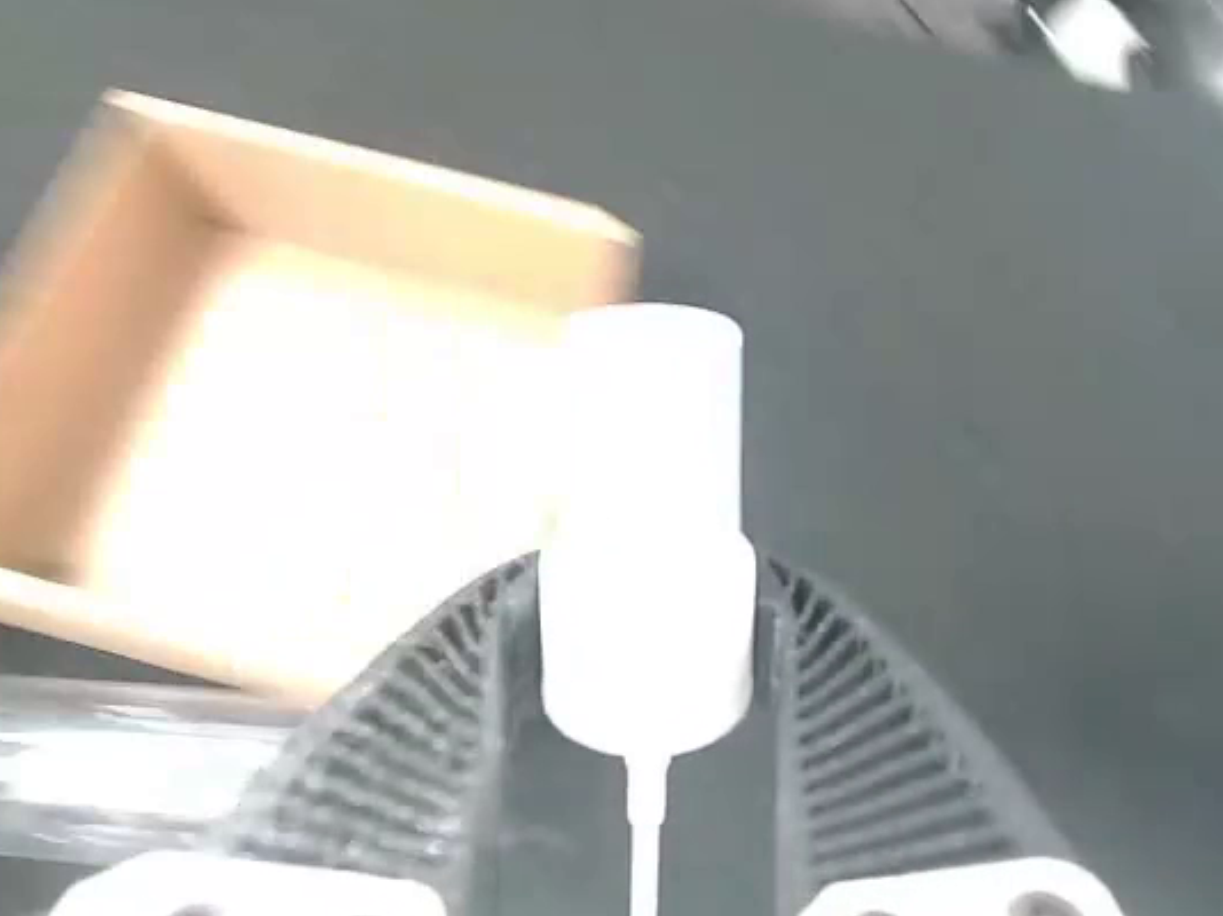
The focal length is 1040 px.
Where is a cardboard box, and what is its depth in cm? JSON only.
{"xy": [266, 346], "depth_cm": 33.3}
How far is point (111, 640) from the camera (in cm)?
26.8
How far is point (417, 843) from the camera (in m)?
0.084
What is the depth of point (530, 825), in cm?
27.7
